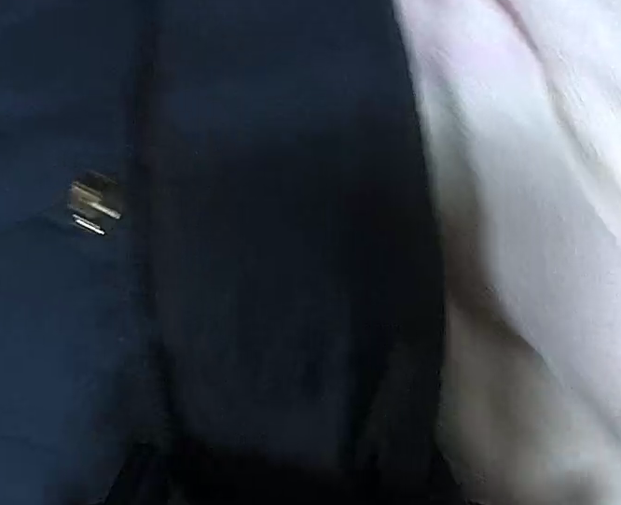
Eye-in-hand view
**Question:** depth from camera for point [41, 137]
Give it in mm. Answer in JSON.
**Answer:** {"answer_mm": 159}

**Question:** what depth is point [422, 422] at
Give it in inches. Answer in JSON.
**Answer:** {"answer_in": 4.2}

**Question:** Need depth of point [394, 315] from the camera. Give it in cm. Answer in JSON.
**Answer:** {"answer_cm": 11.3}

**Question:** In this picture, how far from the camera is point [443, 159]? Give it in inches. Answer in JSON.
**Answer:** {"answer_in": 4.7}

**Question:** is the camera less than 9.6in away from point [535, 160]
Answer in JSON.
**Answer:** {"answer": true}

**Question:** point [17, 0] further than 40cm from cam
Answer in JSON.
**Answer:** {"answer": false}

